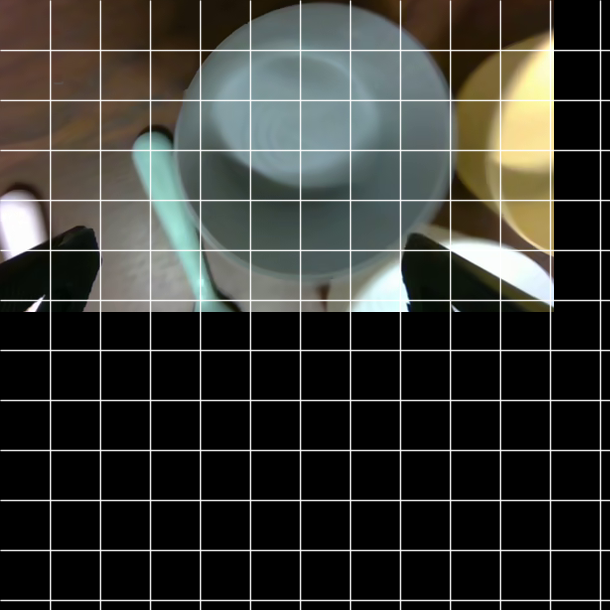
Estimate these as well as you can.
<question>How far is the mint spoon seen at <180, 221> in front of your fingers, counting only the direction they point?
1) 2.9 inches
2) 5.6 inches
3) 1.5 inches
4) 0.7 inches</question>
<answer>1</answer>
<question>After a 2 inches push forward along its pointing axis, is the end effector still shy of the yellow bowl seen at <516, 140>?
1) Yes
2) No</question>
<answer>1</answer>
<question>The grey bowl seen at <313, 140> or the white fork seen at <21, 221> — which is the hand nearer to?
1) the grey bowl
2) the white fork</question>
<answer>1</answer>
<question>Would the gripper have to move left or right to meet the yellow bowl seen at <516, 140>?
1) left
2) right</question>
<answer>2</answer>
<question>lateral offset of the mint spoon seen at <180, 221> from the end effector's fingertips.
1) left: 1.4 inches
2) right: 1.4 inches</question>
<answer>1</answer>
